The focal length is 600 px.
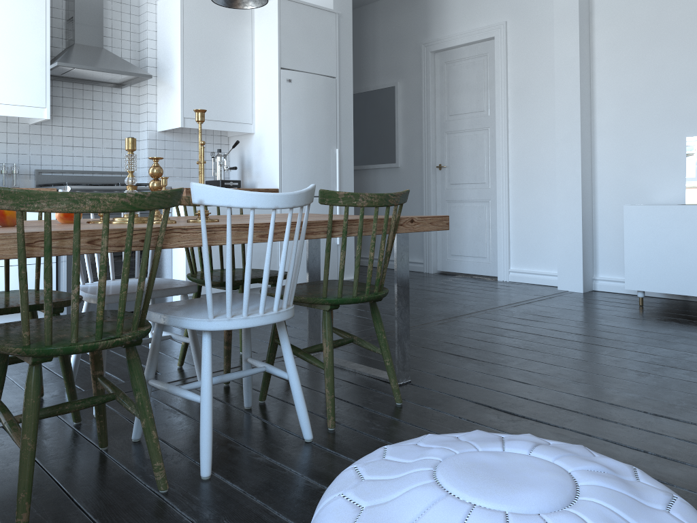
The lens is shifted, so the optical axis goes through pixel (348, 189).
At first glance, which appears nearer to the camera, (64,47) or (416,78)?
(64,47)

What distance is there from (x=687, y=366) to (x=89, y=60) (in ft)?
12.9

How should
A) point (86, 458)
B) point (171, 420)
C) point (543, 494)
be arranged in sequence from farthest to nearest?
point (171, 420)
point (86, 458)
point (543, 494)

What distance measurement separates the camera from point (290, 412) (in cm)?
223

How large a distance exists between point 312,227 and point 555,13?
13.1 ft

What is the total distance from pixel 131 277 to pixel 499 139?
3543 millimetres

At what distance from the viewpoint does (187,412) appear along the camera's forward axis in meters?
2.24

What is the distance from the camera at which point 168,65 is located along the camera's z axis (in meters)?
4.54

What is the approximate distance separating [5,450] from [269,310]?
37.6 inches

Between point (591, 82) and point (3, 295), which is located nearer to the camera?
point (3, 295)

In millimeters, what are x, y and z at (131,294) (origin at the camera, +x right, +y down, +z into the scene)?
(-832, 400, 2292)

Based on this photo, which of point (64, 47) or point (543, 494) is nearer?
point (543, 494)

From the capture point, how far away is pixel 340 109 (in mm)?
5142

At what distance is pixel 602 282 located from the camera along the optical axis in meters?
5.03

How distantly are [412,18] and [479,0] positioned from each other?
34.6 inches

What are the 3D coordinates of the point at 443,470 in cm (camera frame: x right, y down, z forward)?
(14, 41, 89)

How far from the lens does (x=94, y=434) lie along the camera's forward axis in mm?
2029

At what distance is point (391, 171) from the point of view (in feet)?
22.3

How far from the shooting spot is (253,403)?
2.33 meters

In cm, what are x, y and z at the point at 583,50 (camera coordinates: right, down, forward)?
(198, -118, 504)

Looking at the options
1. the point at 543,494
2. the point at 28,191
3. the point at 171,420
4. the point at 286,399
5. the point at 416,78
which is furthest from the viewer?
the point at 416,78

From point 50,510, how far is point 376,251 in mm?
5555

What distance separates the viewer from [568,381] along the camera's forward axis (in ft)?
8.45
